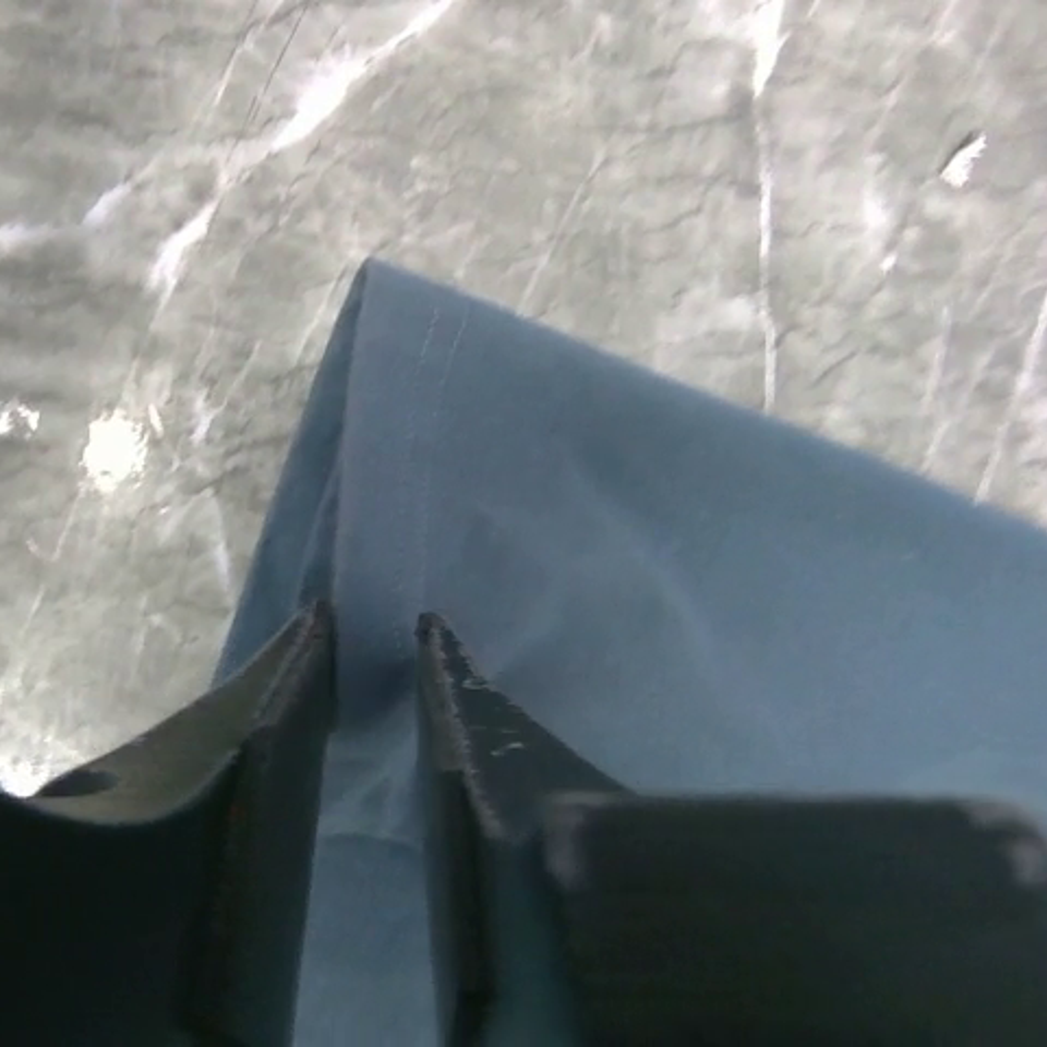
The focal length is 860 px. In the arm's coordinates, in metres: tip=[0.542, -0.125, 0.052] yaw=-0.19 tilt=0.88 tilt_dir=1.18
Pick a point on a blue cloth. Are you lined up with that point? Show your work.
Blue cloth: pixel (727, 600)
Where the gripper would land if lowered vertically: (349, 614)
Error right in the image ~ 0.087 m
Error up in the image ~ 0.002 m
Image right, in the arm's axes = (cos(yaw), sin(yaw)) = (cos(-0.19), sin(-0.19)) = (0.982, -0.189)
Image up, in the arm's axes = (-sin(yaw), cos(yaw)) = (0.189, 0.982)
Move = error right * image right + error up * image up = 0.087 * (0.982, -0.189) + 0.002 * (0.189, 0.982) = (0.086, -0.014) m
Target = tip + move = (0.542, -0.125) + (0.086, -0.014) = (0.628, -0.139) m
Distance to move = sqrt(0.086**2 + (-0.014)**2) = 0.087 m
Lined up (within 0.02 m)? 0.087 >= 0.02, so no
